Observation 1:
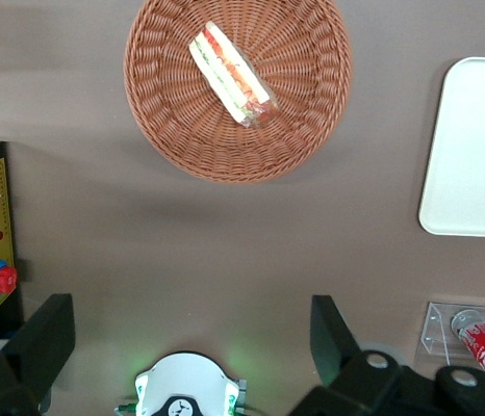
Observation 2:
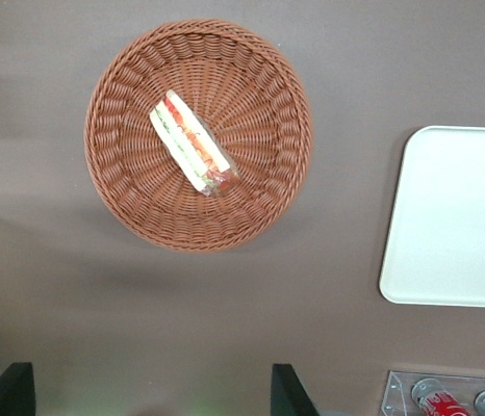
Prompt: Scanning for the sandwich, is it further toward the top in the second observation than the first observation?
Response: no

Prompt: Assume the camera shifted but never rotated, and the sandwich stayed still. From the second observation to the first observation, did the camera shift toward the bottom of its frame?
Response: yes

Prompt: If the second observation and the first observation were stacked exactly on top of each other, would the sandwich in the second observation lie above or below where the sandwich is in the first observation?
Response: below

